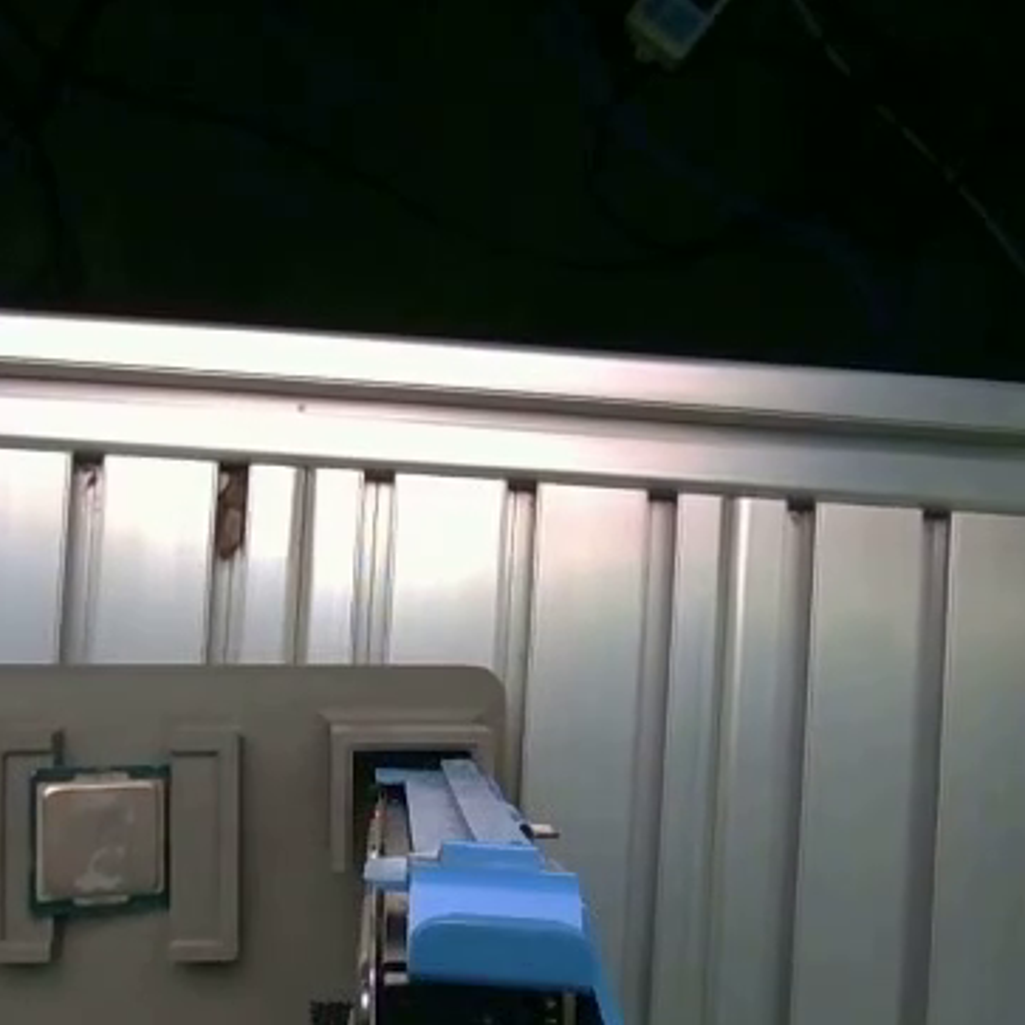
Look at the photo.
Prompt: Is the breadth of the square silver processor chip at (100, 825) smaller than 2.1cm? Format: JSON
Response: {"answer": false}

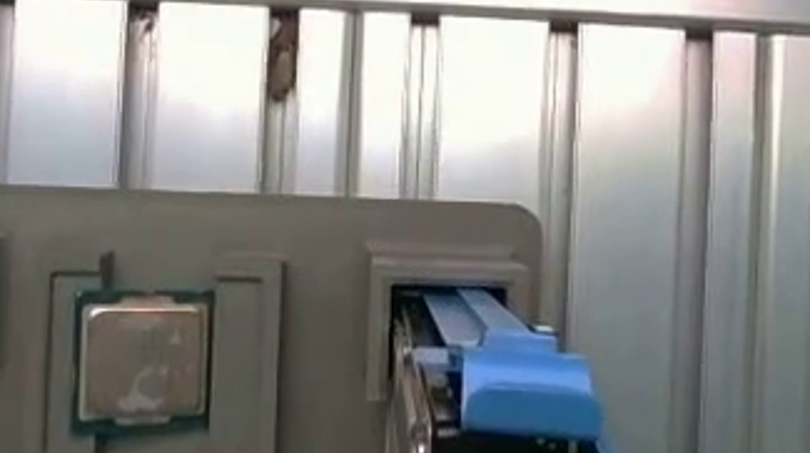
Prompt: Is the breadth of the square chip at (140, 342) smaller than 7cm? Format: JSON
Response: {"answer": true}

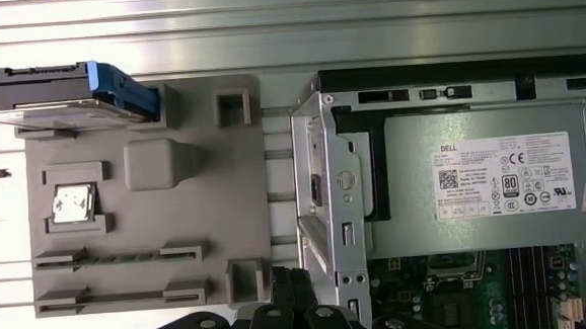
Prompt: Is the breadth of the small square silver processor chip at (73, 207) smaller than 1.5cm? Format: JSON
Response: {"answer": false}

